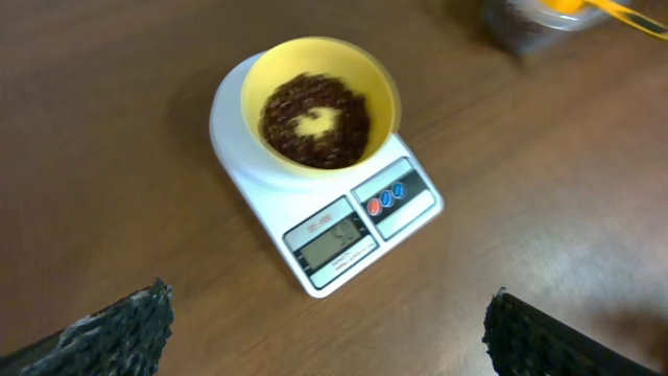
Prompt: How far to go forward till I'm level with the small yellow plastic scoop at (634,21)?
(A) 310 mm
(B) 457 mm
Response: A

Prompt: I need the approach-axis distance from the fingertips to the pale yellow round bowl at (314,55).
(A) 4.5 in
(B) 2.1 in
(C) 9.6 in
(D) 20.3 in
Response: C

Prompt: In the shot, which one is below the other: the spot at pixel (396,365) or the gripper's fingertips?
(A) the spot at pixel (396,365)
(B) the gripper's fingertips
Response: A

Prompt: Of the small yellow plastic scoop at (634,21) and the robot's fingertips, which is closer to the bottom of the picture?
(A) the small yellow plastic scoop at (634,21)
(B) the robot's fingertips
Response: B

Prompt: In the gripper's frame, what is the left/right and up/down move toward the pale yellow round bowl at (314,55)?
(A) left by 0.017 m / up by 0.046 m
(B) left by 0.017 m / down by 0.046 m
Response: A

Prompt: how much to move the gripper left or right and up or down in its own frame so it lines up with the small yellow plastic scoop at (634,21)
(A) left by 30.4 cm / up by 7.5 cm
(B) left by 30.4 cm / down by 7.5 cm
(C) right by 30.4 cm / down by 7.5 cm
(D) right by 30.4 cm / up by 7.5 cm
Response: D

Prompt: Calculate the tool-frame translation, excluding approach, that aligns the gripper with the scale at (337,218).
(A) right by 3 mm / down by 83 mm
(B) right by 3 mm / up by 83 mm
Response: A

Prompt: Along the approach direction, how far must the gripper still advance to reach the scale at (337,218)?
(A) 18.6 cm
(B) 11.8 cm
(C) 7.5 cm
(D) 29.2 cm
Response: A

